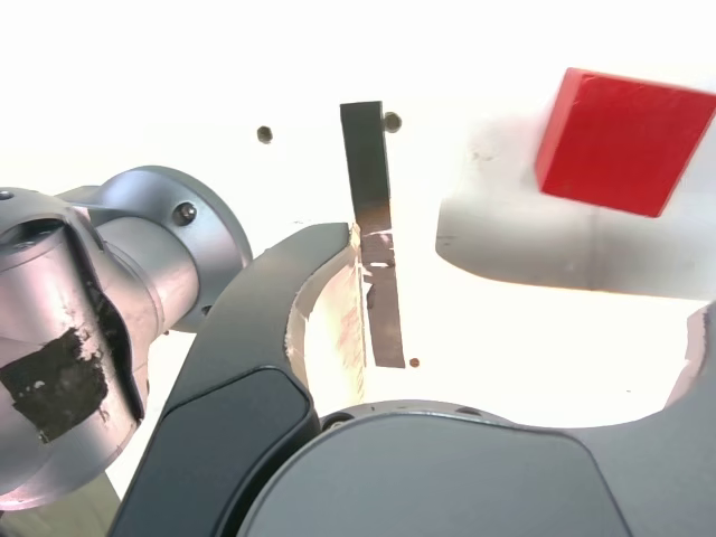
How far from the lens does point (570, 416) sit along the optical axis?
245mm

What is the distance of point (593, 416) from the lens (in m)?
0.241

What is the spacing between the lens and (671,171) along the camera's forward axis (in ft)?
0.489

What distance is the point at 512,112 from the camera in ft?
0.604

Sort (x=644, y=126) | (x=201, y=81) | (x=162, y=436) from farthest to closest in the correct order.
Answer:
1. (x=201, y=81)
2. (x=644, y=126)
3. (x=162, y=436)

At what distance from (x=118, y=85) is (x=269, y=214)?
0.342 ft

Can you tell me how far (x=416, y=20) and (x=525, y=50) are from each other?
0.150ft

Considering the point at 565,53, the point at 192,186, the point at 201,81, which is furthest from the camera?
the point at 192,186

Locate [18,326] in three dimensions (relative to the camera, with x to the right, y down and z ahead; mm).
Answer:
(-115, 19, 148)

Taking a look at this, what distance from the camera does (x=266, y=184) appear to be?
23.1cm

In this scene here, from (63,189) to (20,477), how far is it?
0.180 m

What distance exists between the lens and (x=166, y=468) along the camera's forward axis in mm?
61

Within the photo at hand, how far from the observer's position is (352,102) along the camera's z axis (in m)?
0.200

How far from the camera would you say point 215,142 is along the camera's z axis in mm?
229

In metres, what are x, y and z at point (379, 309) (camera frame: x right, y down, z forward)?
(0.014, 0.023, 0.247)

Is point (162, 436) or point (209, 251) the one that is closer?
point (162, 436)

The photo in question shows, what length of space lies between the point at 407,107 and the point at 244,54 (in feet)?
0.268

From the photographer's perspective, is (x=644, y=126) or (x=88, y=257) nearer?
(x=644, y=126)

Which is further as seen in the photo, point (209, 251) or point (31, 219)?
point (209, 251)

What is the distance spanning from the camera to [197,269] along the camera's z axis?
0.792 feet

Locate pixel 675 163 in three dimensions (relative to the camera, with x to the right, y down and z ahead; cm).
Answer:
(10.9, -3.6, 14.7)

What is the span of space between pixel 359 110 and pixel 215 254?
111mm

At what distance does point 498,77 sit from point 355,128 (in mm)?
66
